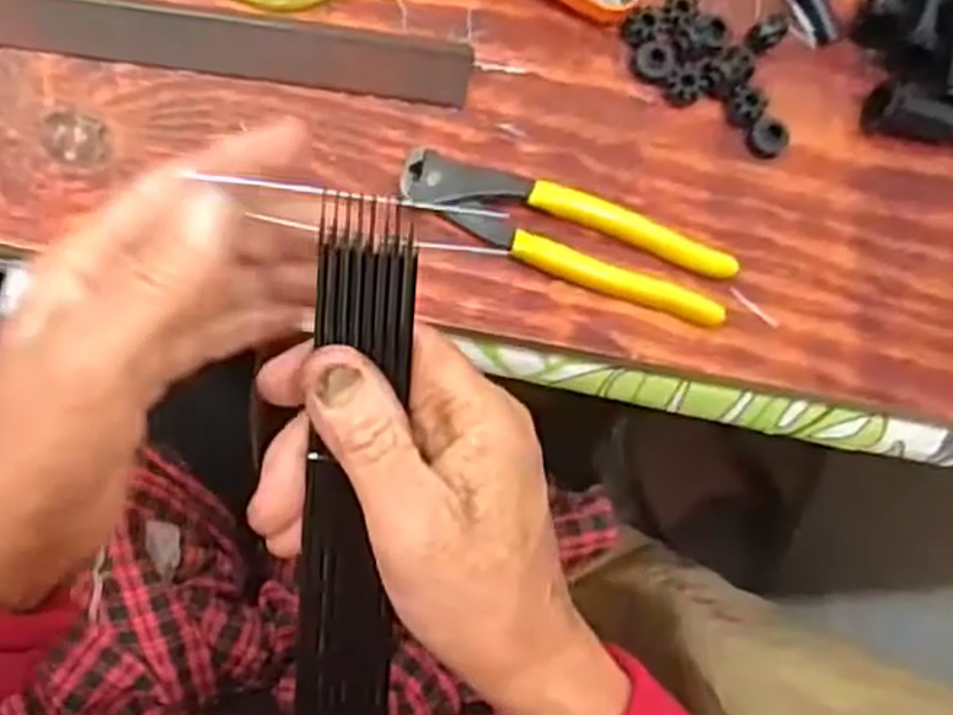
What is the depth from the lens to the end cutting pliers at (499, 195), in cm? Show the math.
Edge pixels: (404, 169), (735, 279)
Physical size parallel to the image plane ~ 16.9 cm
Size in the image = sqrt((735 - 404)**2 + (279 - 169)**2) = 349 px
Focal length ~ 950 px
Depth = focal length * physical size / size in the image = 950 * 16.9 / 349 = 46.0 cm
